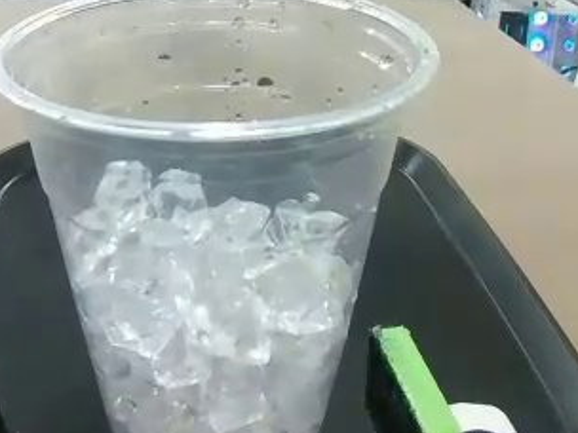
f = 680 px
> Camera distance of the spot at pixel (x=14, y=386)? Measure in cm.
around 24.4 cm
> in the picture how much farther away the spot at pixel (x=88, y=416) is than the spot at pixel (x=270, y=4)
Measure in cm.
around 6.5 cm
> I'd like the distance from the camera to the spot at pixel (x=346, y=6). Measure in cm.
around 16.3 cm
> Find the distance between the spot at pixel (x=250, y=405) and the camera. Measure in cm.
around 15.7 cm
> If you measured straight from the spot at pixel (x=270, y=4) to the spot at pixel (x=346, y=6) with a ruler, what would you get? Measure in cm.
around 2.2 cm
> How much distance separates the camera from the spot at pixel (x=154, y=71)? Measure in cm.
around 17.2 cm
